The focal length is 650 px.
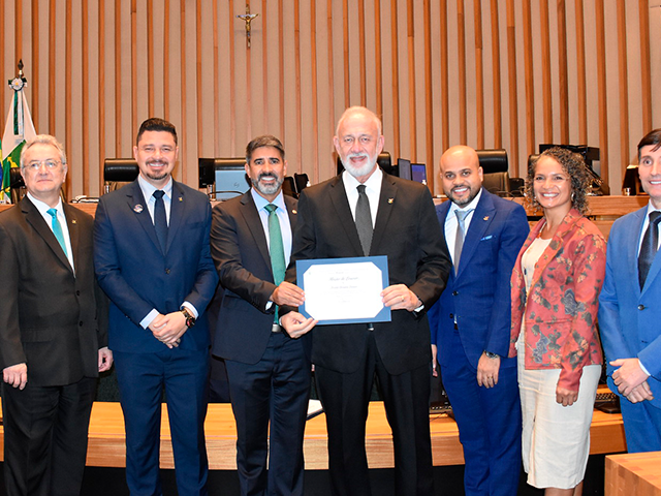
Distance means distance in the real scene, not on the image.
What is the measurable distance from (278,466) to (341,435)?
0.34 meters

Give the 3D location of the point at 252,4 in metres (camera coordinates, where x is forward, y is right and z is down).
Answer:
(7.57, -0.92, -2.87)

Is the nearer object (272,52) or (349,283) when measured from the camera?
(349,283)

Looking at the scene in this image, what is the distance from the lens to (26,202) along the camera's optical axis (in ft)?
8.20

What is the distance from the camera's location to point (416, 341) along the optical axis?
2402 millimetres

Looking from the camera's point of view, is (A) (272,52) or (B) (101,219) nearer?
(B) (101,219)

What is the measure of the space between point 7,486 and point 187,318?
3.03ft

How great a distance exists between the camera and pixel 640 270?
7.61ft

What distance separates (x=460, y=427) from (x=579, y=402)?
497mm

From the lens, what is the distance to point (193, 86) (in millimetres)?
7525

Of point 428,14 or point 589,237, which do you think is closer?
point 589,237

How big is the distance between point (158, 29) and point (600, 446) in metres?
6.49

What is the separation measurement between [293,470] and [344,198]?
3.55 feet

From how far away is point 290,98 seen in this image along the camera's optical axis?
757 cm

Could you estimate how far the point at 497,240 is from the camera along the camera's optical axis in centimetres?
264

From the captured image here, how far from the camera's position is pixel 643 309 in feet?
7.49

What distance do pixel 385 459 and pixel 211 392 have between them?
1302 millimetres

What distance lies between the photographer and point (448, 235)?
2.80 metres

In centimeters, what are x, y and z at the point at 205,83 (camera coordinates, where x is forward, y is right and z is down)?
(749, -147, -193)

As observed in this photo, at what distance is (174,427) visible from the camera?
2.57m

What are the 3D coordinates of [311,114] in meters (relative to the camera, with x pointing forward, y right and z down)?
(7.56, -0.23, -1.56)
